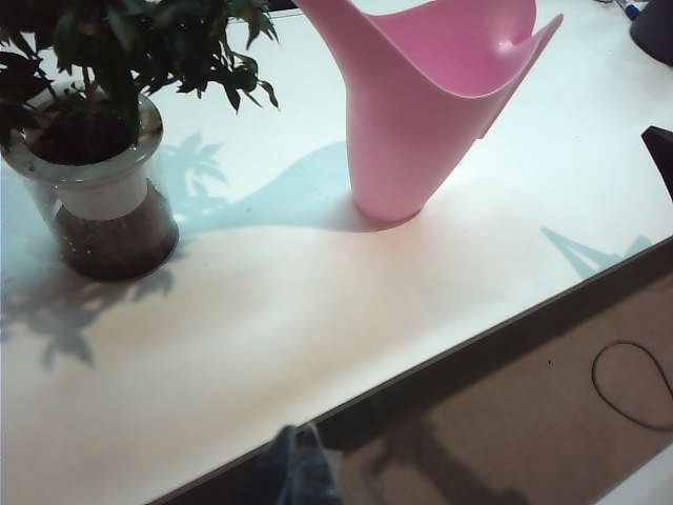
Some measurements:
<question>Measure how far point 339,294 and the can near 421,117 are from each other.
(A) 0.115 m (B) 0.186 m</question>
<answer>B</answer>
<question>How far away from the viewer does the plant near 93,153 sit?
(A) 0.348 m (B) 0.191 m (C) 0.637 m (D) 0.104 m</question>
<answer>A</answer>
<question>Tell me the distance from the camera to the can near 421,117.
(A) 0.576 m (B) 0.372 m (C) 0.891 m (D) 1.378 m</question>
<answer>B</answer>
